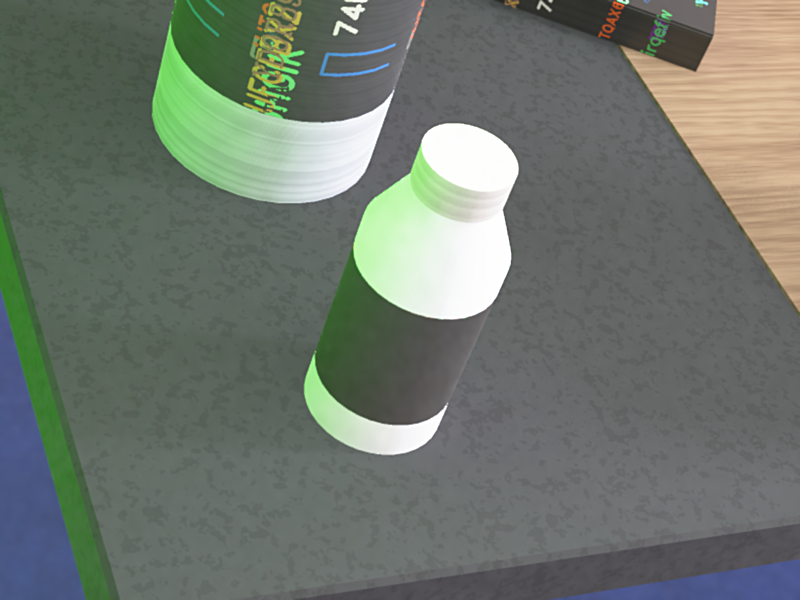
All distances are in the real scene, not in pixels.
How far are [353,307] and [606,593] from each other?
1.219m

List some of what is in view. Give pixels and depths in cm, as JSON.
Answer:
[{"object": "bottle", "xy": [414, 294], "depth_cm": 50.9}]

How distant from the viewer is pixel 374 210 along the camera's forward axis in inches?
20.39

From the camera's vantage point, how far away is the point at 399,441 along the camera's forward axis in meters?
0.556

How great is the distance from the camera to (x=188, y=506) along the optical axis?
20.55 inches

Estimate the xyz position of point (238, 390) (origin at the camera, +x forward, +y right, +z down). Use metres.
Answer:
(0.562, -0.054, 0.030)

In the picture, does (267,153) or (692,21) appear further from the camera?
(692,21)

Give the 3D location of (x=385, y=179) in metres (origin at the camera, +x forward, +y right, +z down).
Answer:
(0.662, -0.006, -0.047)

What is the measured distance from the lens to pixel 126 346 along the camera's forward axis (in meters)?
0.562

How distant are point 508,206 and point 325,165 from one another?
3.31 inches

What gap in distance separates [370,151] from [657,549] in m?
0.191

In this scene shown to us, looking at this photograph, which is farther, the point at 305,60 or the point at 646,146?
the point at 646,146

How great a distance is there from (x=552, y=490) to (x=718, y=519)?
6.1 cm

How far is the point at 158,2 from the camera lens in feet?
2.303

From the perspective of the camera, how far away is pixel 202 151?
2.049 feet

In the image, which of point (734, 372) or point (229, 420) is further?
point (734, 372)

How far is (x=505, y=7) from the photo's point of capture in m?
0.774

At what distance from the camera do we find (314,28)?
1.897 ft
